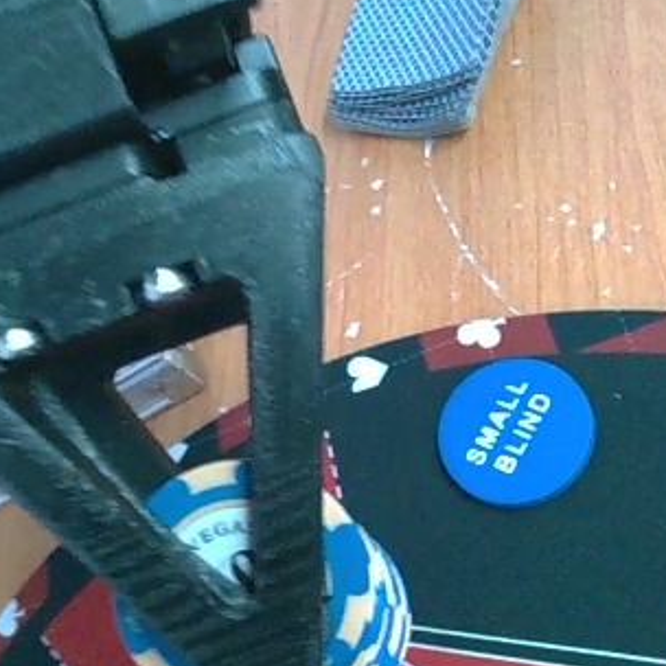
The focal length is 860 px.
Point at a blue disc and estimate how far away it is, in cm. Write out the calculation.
Location: (515, 434)
Edge pixels: (439, 433), (594, 433)
Apparent size = 594 - 439 = 155 px
Actual size ≈ 4.8 cm
Depth = focal length · actual size / apparent size = 860 · 4.8 / 155 = 26.6 cm
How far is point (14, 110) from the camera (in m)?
0.101
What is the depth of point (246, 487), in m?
0.132
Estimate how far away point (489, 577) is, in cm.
25.7
